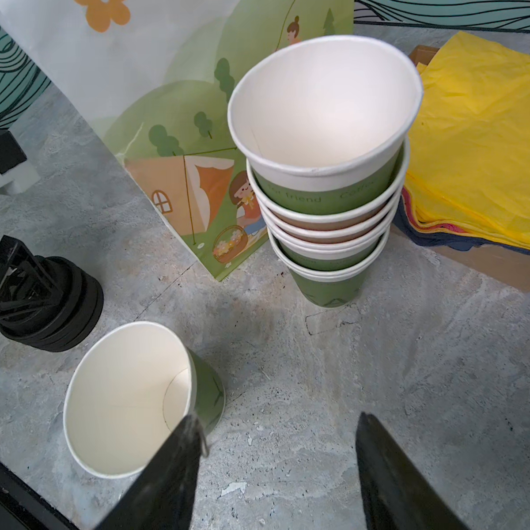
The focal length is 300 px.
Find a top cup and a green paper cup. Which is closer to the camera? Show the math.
Top cup: pixel (324, 105), depth ≈ 17.4 cm
Green paper cup: pixel (142, 381), depth ≈ 26.4 cm
Comparison: 17.4 < 26.4
Closer to the camera: top cup
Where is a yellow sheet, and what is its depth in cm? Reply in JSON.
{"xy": [525, 124], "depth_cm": 30.3}
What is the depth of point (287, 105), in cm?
17.0
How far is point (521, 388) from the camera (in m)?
0.25
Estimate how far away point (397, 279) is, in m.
0.31
